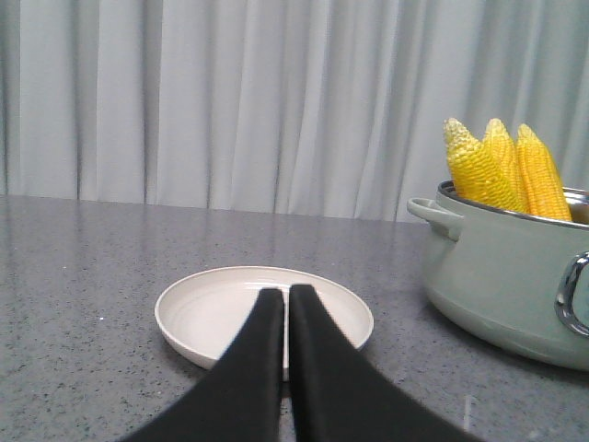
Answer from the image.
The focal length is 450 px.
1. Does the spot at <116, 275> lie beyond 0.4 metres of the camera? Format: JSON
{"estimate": true}
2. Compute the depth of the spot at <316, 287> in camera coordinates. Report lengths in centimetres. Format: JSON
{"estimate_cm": 48.4}
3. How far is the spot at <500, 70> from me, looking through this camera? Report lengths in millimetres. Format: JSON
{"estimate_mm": 847}
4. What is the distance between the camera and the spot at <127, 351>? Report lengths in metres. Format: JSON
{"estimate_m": 0.375}
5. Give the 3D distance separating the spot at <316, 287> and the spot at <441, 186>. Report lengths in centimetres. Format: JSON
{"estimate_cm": 18.7}
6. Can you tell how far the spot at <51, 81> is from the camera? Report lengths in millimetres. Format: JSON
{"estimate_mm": 797}
